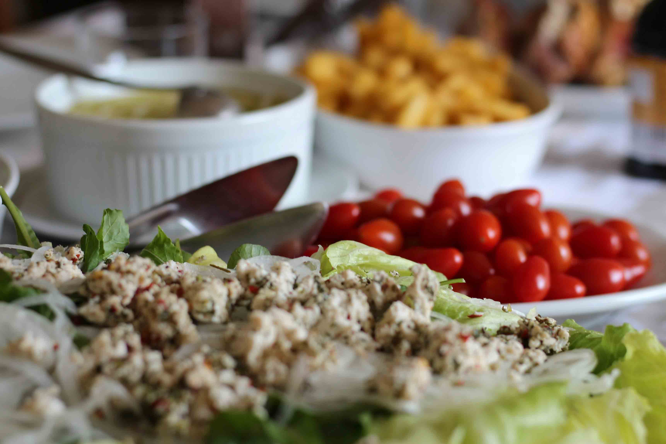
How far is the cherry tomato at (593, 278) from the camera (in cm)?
75.0
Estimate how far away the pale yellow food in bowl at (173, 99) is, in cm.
92.5
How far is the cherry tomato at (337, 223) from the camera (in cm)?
78.1
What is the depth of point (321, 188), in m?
0.902
